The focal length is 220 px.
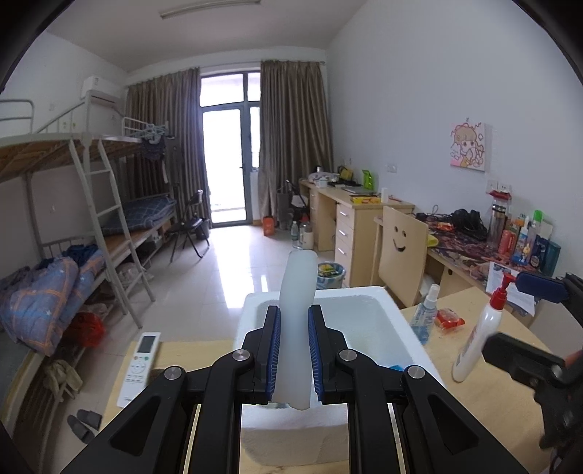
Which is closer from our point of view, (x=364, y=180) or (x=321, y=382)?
(x=321, y=382)

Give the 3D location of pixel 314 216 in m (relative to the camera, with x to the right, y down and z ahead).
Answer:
(0.249, -0.441, 2.596)

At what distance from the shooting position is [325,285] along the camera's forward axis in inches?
61.34

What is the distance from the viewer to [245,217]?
3.643 m

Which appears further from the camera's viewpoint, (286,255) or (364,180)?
(286,255)

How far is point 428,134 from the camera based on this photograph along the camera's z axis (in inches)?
49.58

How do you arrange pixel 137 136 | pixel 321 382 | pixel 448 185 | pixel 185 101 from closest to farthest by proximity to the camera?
pixel 321 382
pixel 448 185
pixel 137 136
pixel 185 101

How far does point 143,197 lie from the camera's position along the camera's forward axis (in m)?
2.919

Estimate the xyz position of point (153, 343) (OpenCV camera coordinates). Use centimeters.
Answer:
(-27.5, 17.6, 35.4)

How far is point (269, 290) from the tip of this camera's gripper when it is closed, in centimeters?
181.9

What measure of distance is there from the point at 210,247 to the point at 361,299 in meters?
2.835

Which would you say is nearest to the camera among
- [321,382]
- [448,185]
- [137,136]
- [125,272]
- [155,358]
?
[321,382]

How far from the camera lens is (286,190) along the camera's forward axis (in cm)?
318.7

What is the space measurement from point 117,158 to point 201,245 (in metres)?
2.045

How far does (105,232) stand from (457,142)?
11.873 ft

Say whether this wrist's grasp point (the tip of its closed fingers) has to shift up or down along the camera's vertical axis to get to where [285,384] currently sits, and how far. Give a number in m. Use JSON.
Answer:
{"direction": "down", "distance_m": 0.032}

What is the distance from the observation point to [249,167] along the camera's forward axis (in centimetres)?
334.7

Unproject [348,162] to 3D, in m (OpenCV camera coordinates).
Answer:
(0.732, -1.215, 2.768)

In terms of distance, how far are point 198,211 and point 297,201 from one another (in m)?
1.505

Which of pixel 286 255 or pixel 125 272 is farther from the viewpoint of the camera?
pixel 286 255

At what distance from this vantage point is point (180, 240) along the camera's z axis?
2985 mm

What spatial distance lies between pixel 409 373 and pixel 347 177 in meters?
2.802

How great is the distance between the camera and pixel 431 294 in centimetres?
32.9

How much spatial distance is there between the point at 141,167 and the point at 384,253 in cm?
365.4

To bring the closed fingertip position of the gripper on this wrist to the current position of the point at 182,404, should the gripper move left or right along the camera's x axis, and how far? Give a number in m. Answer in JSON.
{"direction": "left", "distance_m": 0.034}

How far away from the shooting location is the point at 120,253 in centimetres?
145.1

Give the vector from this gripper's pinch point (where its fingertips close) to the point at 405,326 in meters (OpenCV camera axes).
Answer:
(0.118, 0.041, 0.075)
